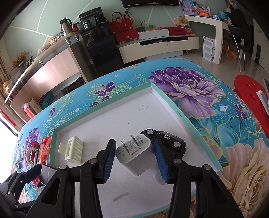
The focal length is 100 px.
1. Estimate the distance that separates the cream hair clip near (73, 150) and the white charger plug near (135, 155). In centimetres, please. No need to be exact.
14 centimetres
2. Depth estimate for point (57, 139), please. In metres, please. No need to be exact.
0.22 metres
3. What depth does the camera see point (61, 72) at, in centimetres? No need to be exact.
108 centimetres
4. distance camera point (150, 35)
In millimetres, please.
1009 millimetres
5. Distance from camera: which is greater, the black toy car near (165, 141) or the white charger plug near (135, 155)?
The black toy car
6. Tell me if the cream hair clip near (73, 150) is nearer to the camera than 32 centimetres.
Yes
